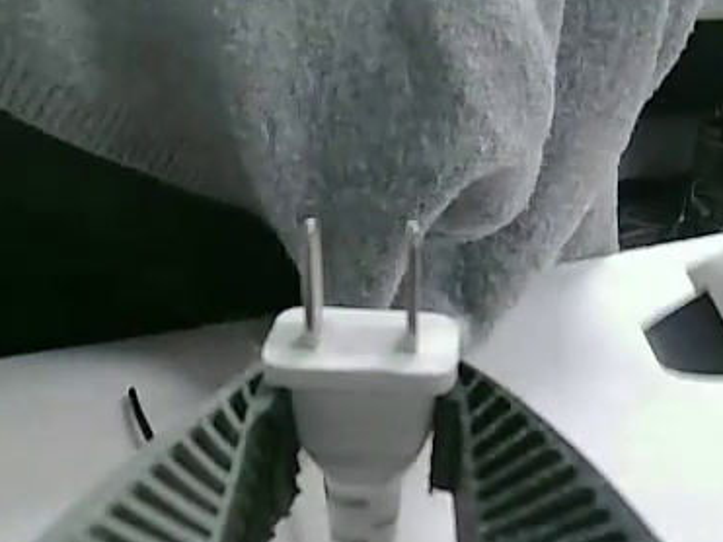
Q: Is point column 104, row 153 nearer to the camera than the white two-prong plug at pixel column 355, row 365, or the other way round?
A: white two-prong plug at pixel column 355, row 365
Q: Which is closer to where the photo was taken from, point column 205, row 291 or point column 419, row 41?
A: point column 419, row 41
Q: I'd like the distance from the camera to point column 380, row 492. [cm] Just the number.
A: 13.3
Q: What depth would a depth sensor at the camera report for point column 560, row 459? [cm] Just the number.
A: 10.5
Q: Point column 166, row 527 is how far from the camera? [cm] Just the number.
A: 9.4
